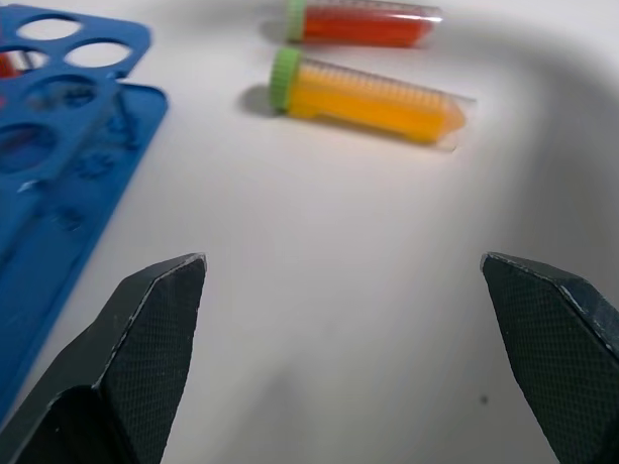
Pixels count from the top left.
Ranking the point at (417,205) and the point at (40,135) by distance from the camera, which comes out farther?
The point at (417,205).
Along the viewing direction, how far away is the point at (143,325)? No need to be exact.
7 centimeters.
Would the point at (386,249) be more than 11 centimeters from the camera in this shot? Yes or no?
Yes.
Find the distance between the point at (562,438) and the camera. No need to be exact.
7 centimeters.
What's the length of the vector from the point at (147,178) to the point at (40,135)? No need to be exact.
5 centimeters.
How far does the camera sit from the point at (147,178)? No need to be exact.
19 centimeters.
